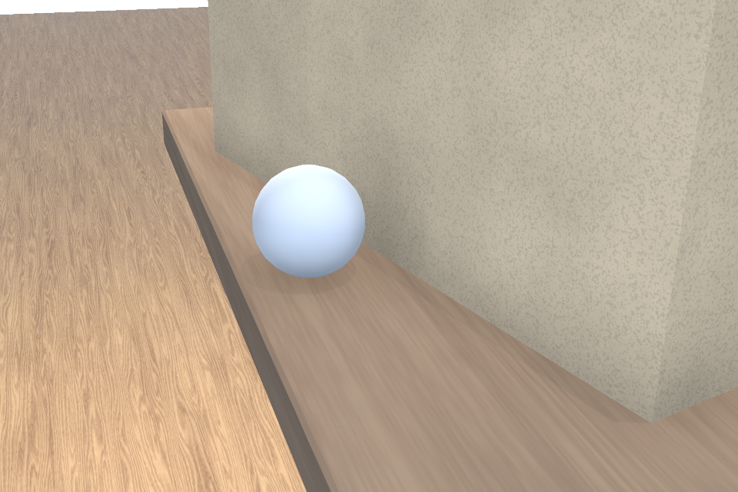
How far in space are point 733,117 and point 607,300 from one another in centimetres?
8.7

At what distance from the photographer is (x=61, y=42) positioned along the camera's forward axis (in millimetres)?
4150

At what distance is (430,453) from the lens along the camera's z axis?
1.198 ft

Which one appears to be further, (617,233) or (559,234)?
(559,234)

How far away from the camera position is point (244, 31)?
2.018 feet

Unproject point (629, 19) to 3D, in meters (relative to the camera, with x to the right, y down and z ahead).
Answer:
(0.093, -0.081, 0.354)

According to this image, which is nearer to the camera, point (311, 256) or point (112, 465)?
point (311, 256)

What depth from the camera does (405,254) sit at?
511 millimetres

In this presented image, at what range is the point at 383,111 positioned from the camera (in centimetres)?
50.1

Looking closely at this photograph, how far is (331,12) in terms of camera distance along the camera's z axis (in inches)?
20.62

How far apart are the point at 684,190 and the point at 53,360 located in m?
1.553

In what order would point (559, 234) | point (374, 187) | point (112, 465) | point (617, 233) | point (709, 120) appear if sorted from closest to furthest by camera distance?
point (709, 120), point (617, 233), point (559, 234), point (374, 187), point (112, 465)

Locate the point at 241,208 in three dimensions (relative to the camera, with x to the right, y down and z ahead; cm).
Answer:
(-7.6, -2.2, 59.1)

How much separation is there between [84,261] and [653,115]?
1.908 meters

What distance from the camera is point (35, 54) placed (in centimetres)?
393.1

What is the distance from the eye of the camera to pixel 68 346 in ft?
5.851

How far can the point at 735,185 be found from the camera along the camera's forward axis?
14.27 inches

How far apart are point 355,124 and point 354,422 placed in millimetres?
195

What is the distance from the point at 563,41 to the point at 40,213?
217.0 centimetres

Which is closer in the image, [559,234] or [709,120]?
[709,120]

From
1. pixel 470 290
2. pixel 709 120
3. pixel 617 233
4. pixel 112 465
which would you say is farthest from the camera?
pixel 112 465

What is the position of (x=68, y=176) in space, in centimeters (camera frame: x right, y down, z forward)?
(-79.7, -18.4, 261.9)

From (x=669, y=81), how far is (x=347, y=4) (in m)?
0.212
